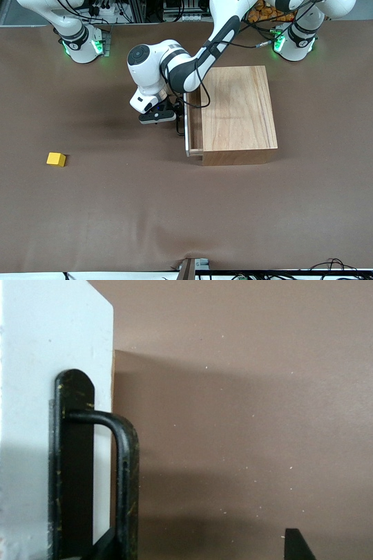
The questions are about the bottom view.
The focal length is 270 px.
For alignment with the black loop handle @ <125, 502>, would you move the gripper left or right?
left
